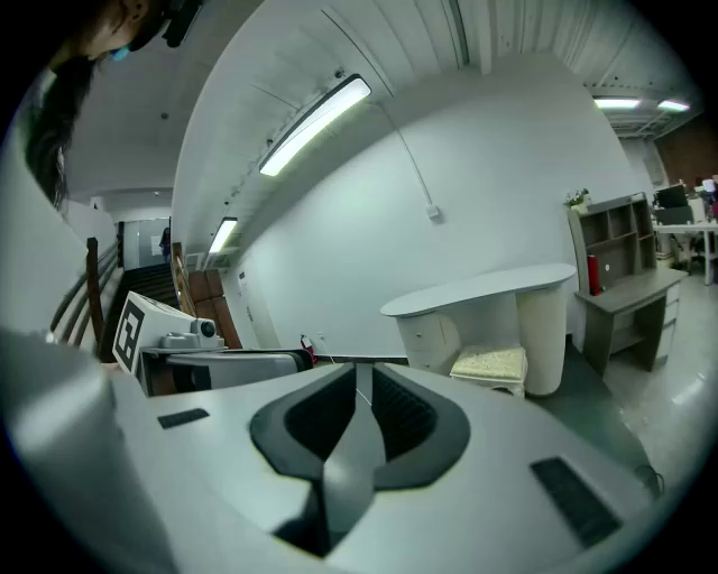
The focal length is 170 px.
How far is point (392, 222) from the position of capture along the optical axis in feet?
4.647

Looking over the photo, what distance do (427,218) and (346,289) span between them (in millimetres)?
1052

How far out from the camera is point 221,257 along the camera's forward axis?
10.469 feet

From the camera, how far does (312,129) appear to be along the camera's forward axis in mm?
1023

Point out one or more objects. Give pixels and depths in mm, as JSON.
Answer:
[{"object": "table", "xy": [482, 290], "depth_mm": 791}, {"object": "stool", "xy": [490, 366], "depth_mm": 636}]

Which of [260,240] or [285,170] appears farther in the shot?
[260,240]

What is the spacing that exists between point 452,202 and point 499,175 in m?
0.425

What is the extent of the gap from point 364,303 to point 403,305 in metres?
0.691

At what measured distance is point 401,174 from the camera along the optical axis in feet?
4.221

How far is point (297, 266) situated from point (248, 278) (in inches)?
59.41

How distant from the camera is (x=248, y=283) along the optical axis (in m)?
2.871

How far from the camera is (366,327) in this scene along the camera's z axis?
1.736 metres

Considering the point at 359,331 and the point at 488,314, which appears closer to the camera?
the point at 488,314

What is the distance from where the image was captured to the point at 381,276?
1553 millimetres

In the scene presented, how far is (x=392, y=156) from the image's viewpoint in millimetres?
1284

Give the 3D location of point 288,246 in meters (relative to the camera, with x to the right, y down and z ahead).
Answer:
(-0.959, -0.507, 2.118)

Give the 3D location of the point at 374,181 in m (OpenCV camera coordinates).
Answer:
(0.119, -0.951, 1.416)

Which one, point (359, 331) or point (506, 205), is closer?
point (506, 205)
